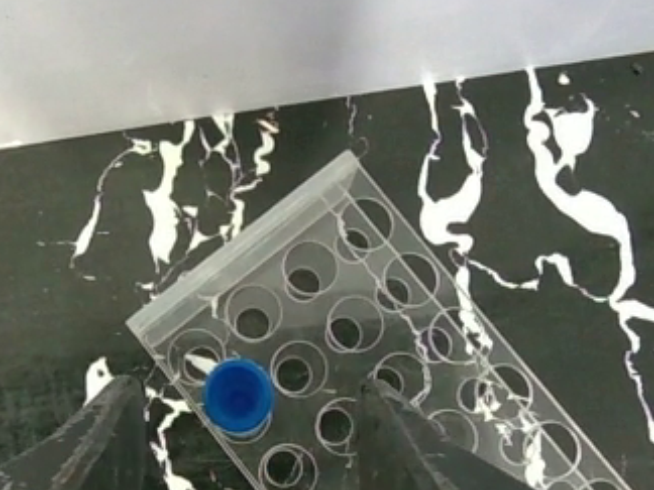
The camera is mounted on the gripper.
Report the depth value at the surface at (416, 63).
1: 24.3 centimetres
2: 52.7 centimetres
1
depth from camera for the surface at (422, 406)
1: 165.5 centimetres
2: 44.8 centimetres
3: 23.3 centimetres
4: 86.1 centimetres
3
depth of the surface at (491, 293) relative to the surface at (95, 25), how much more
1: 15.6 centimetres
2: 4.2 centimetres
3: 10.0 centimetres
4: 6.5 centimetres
4
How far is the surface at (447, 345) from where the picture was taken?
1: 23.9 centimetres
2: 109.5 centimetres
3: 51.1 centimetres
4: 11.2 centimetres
1
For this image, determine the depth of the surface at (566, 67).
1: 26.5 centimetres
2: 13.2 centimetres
1
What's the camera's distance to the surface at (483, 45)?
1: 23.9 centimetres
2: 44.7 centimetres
1
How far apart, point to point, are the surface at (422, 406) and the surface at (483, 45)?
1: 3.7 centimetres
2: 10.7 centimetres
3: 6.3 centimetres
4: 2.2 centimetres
2
